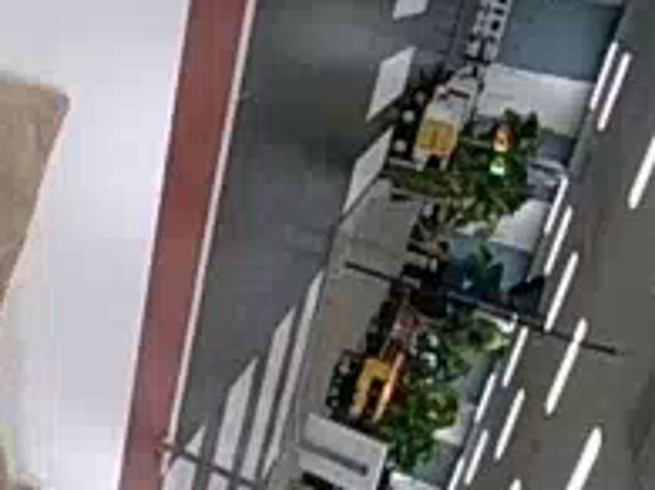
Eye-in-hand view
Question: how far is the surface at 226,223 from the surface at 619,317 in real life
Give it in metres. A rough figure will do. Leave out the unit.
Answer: 5.28

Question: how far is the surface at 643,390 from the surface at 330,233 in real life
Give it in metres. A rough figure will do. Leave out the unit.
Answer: 2.80

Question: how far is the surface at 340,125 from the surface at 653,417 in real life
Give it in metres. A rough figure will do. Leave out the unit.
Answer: 3.11

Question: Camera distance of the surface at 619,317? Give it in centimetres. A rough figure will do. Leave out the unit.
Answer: 777

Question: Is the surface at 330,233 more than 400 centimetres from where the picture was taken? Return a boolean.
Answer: true

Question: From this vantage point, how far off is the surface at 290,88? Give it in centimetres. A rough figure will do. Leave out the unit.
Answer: 408

